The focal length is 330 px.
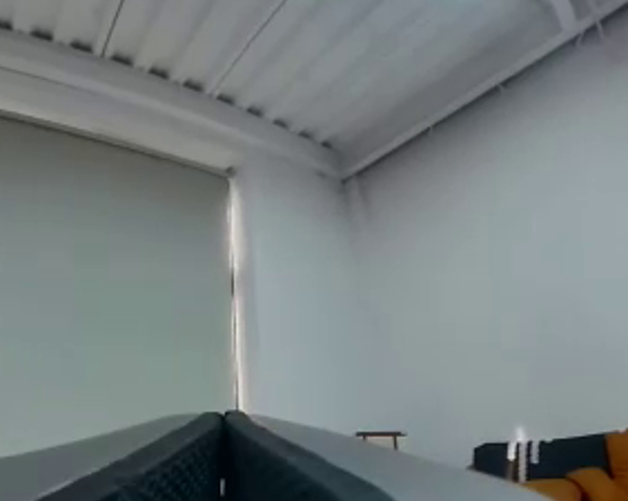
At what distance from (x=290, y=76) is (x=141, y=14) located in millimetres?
1178

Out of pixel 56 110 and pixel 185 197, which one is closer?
pixel 56 110

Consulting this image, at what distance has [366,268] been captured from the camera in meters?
3.258

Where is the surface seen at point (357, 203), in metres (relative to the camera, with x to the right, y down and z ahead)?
(0.441, -0.465, 3.451)

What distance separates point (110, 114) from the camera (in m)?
1.894

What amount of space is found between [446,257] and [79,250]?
2676mm

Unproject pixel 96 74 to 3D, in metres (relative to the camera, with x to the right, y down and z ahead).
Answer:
(-1.371, -1.194, 1.755)

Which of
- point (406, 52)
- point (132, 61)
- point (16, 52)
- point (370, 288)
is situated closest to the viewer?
point (16, 52)

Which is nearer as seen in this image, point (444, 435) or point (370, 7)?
point (370, 7)

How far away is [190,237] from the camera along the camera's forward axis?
2.293 m

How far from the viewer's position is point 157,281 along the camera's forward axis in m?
1.992

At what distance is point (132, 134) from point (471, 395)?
3118mm

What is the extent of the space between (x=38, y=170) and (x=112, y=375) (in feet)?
4.484

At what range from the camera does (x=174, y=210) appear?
7.448 feet

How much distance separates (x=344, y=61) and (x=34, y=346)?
2.785 metres

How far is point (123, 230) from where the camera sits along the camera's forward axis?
6.324ft

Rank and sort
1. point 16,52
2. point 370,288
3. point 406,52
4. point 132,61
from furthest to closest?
point 370,288, point 406,52, point 132,61, point 16,52

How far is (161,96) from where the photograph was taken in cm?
208.2

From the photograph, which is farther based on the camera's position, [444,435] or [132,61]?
[444,435]

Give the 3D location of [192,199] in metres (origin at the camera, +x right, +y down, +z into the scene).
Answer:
(-0.906, -0.394, 2.418)

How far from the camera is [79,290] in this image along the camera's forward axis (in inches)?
63.02

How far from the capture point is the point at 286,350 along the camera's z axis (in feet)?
7.488

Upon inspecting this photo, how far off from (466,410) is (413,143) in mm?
2265
